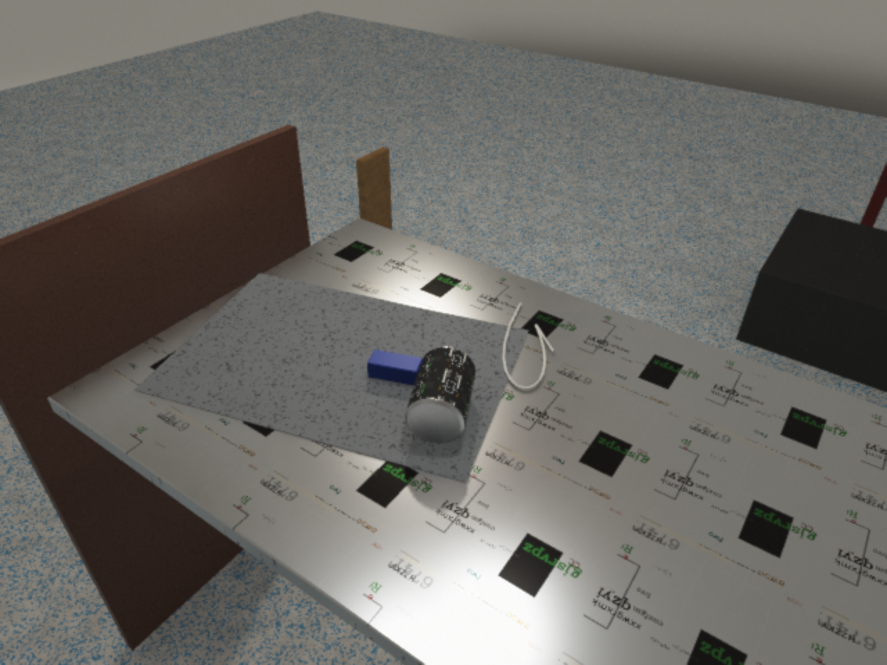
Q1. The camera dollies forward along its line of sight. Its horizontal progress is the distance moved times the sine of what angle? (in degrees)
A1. 53

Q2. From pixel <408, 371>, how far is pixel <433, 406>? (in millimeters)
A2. 123

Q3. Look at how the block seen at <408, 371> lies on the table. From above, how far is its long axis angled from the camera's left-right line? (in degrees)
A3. 15

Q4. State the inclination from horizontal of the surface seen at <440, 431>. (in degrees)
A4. 90

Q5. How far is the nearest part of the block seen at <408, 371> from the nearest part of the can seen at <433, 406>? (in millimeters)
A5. 7

